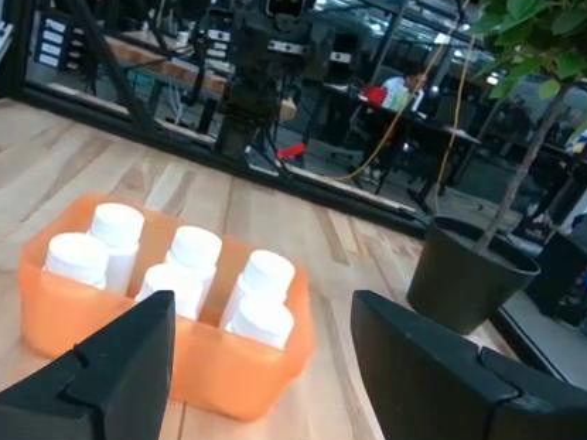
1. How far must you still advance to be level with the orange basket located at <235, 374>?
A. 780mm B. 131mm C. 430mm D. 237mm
B
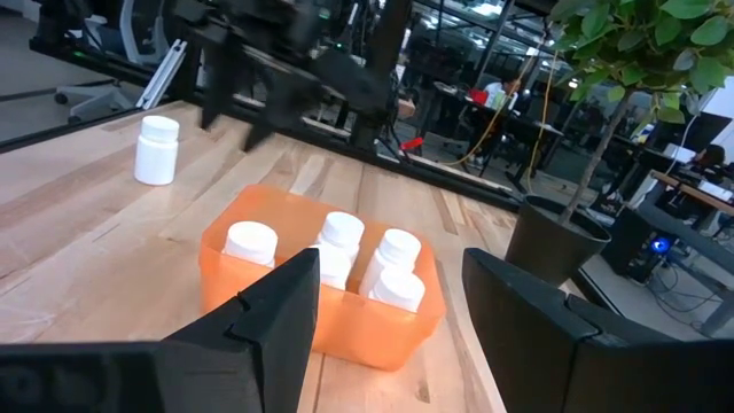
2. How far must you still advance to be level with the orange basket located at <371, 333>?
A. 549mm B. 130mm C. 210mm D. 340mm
B
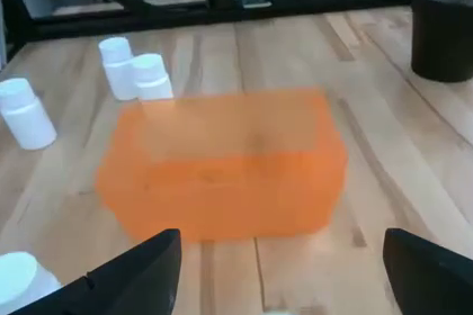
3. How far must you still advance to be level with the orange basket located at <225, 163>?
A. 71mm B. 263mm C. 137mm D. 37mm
B
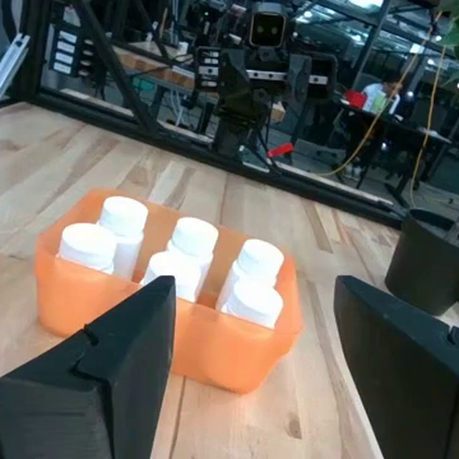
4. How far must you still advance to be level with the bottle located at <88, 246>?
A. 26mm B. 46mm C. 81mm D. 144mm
D
